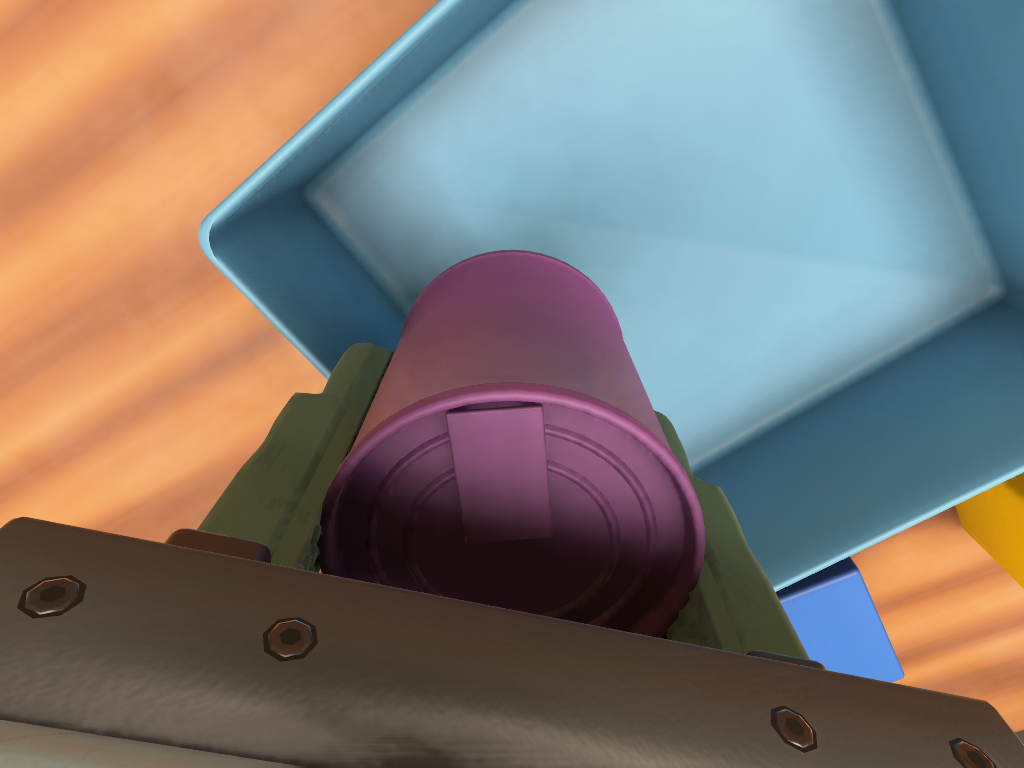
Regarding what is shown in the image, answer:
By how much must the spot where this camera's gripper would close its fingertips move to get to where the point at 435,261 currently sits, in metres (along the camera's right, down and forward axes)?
(-0.028, -0.054, 0.079)

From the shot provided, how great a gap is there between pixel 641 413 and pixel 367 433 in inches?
1.67

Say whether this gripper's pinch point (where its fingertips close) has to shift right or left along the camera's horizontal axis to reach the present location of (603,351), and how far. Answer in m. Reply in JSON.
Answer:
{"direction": "right", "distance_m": 0.018}

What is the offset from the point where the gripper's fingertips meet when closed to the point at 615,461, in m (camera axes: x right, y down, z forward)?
(0.017, 0.005, -0.062)

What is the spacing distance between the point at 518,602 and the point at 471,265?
82mm

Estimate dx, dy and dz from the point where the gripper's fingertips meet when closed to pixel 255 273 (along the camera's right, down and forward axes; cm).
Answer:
(-6.8, -3.7, 1.1)

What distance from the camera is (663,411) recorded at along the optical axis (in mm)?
261

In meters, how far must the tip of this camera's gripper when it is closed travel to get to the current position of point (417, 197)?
0.108

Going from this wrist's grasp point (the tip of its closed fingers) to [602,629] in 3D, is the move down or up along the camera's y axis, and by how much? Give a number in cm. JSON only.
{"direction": "down", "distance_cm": 2.0}

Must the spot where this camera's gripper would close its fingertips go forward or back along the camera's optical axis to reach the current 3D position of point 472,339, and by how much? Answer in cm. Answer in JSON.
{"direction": "back", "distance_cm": 5.0}

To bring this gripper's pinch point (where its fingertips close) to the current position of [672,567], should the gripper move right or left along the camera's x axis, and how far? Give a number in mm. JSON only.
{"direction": "right", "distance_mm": 29}

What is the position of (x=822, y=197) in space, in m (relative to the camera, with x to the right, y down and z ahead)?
(0.114, -0.068, 0.220)

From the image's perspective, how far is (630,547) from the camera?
99mm

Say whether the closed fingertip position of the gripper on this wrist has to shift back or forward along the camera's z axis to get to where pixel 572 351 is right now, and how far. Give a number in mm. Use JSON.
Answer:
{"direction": "back", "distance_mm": 52}

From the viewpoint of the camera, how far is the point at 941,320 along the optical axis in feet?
0.791

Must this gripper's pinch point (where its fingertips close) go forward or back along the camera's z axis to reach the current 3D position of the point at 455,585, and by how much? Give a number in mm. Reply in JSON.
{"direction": "back", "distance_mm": 50}

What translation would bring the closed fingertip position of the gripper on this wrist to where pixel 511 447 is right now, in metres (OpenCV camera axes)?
(0.001, 0.002, -0.064)

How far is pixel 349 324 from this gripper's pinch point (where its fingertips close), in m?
0.071

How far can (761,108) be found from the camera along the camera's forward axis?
0.207 meters

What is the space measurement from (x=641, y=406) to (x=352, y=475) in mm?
47
